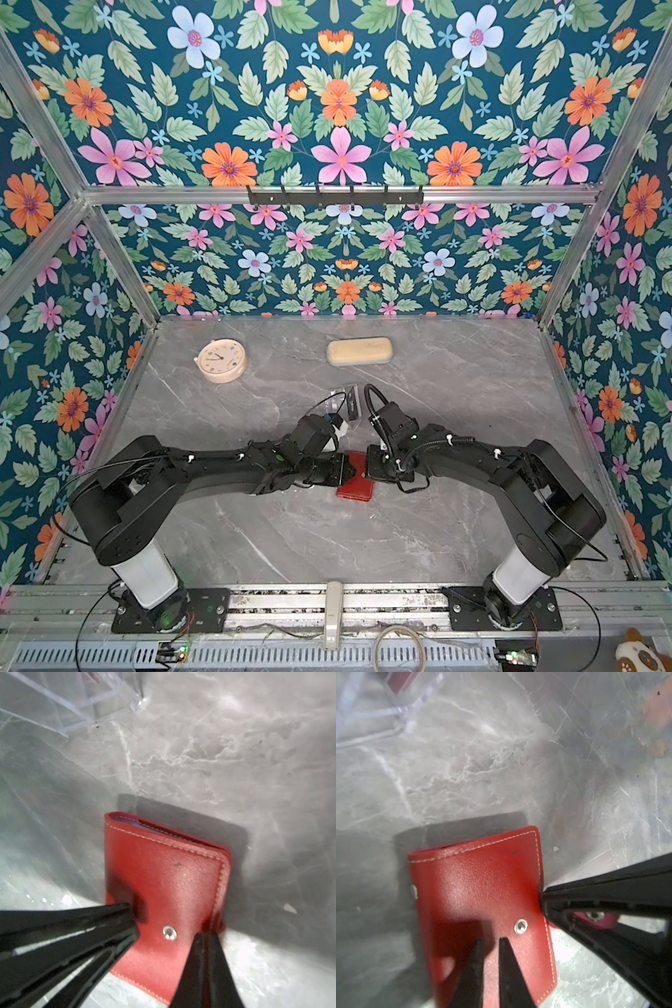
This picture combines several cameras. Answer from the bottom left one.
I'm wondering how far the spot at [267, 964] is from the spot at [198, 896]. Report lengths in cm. 5.4cm
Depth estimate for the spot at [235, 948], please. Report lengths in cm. 10.4cm
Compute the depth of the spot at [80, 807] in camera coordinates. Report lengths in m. 0.144m
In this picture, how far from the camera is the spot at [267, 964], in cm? 9.5cm
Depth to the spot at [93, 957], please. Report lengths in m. 0.111m
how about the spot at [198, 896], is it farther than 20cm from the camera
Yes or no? no
